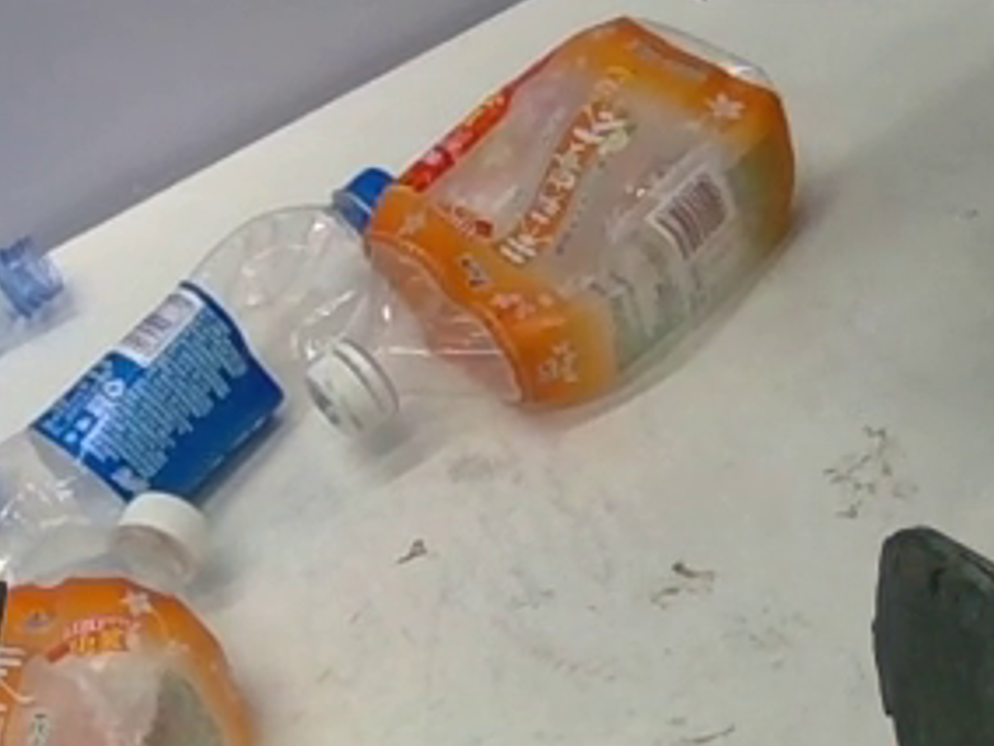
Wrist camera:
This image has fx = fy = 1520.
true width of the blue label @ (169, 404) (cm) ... 7
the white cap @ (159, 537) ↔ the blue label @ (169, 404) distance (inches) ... 2
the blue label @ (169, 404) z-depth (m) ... 0.53
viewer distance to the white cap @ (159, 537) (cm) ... 50
